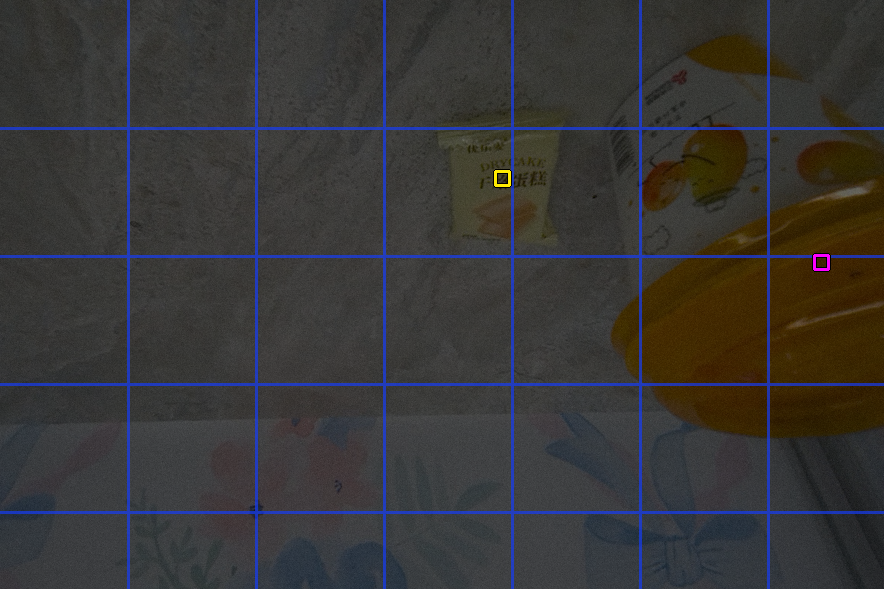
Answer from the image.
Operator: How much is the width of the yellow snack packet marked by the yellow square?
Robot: Close to 0.044 metres.
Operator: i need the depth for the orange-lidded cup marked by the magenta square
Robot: Roughly 0.121 metres from the viewpoint.
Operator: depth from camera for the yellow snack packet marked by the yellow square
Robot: Roughly 0.219 metres.
